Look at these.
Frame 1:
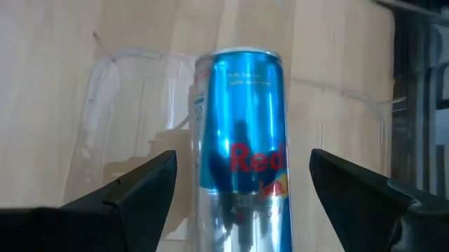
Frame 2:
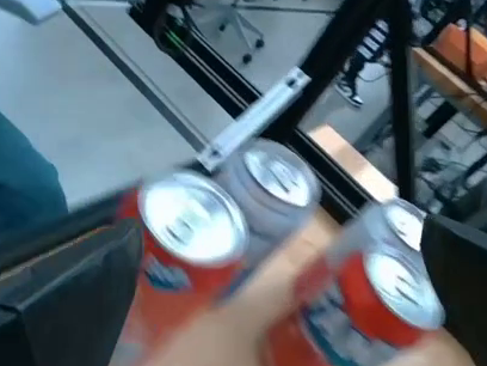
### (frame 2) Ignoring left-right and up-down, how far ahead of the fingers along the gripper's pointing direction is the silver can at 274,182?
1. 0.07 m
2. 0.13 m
2. 0.13 m

